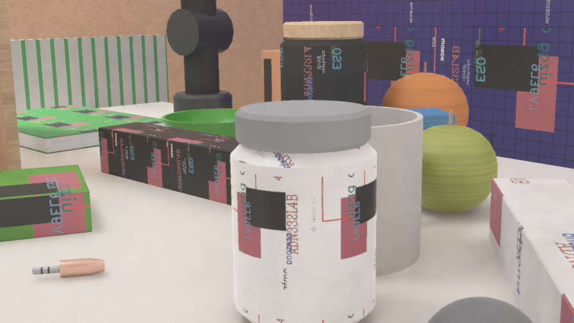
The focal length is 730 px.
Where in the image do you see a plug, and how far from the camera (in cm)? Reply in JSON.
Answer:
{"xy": [73, 268], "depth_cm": 38.3}

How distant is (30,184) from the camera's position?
0.48 metres

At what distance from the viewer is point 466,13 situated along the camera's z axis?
3.296 ft

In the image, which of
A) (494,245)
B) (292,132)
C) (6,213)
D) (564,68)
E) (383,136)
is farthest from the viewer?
(564,68)

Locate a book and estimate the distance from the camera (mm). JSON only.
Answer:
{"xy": [69, 127], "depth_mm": 793}

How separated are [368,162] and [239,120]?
5.7cm

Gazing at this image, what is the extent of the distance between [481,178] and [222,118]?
37.8 cm

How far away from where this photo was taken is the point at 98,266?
1.267 ft

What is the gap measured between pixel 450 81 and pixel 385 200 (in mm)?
337

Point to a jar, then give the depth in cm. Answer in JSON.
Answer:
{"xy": [303, 212], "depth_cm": 29.5}

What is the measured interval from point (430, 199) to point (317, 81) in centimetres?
19.9

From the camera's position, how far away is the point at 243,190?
30.7 centimetres

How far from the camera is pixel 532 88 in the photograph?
94.2 centimetres

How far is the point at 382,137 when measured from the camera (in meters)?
0.37

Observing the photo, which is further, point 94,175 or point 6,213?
point 94,175

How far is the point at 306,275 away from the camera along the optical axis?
301mm

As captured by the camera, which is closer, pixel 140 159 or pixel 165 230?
pixel 165 230

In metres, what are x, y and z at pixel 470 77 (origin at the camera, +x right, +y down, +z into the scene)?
(0.253, -0.115, 1.014)

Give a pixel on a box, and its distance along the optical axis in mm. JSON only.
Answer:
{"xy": [169, 158], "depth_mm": 568}

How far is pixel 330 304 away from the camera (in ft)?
1.00

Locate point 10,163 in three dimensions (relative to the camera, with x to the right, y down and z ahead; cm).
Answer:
(-21.5, 0.2, 57.2)
